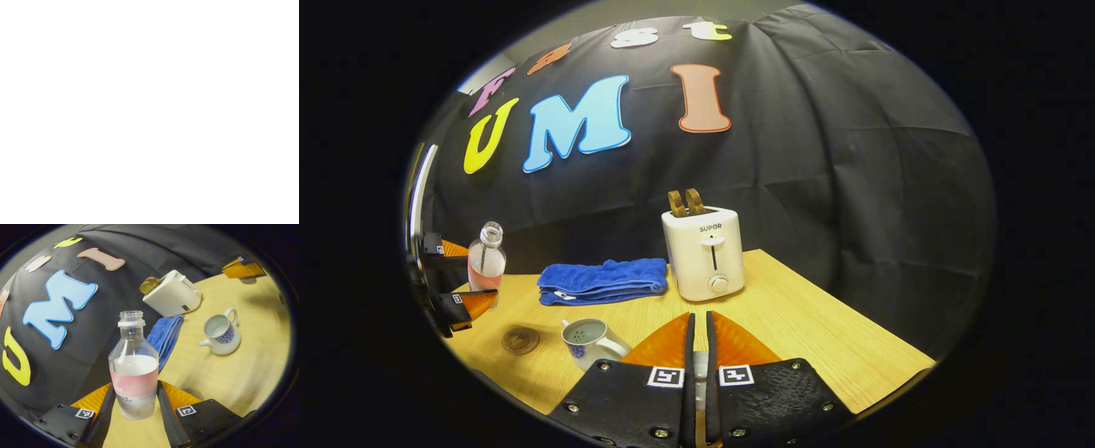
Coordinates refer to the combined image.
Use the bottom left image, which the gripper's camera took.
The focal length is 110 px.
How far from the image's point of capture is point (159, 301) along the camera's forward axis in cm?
40.7

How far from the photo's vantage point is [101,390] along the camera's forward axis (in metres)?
0.10

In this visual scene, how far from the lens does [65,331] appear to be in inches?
14.50

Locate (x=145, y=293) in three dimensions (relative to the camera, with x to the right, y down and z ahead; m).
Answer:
(-0.013, -0.209, 0.420)

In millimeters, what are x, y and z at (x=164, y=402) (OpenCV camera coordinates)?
(18, 76, 86)

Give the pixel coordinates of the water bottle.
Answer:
[134,365]

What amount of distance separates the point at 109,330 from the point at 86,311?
151 mm

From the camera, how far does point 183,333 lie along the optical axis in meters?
0.36

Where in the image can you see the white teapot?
(221, 332)

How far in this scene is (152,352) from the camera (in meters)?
0.11

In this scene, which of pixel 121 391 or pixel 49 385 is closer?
pixel 121 391

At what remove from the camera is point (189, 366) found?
0.25 m

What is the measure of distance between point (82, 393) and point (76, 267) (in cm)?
81.5

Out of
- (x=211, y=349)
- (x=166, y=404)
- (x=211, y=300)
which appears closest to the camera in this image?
(x=166, y=404)

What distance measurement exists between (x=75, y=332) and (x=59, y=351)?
139 millimetres

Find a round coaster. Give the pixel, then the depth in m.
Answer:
(194,393), 0.182 m

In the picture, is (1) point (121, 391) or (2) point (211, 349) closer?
(1) point (121, 391)

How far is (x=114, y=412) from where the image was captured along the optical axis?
0.32m

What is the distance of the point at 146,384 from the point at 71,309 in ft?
1.61

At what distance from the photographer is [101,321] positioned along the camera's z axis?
43.2 cm
